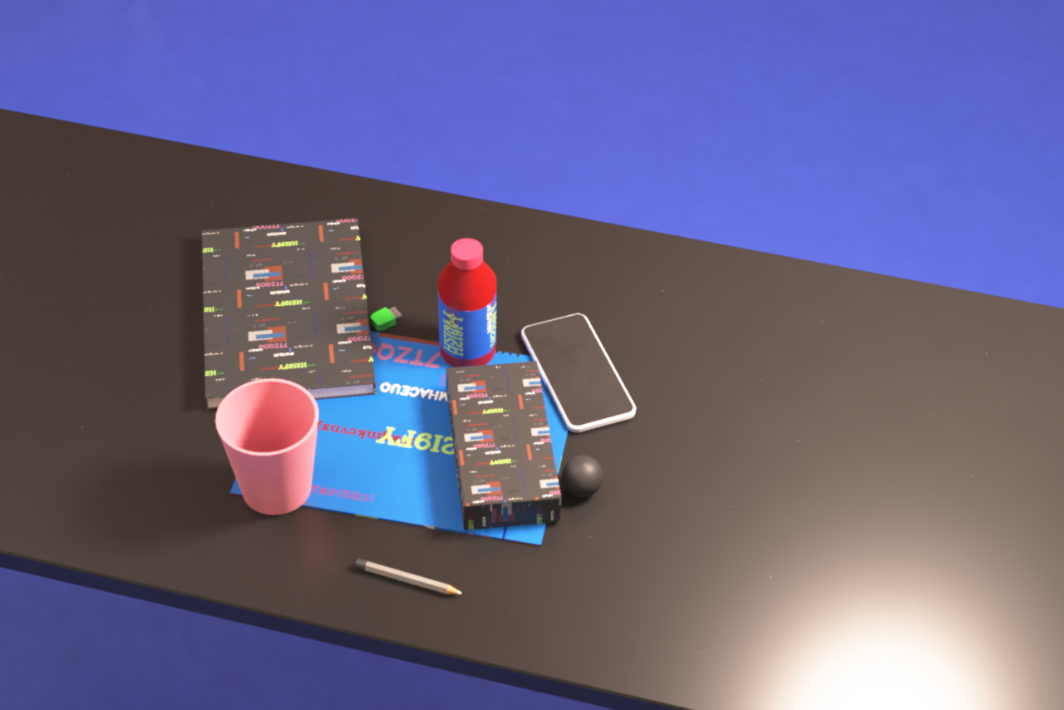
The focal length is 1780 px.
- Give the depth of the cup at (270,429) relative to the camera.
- 1.7 meters.
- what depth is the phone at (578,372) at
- 1.8 meters.
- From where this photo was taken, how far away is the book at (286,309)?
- 1.8 meters.
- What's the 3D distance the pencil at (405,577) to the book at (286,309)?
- 0.4 meters.
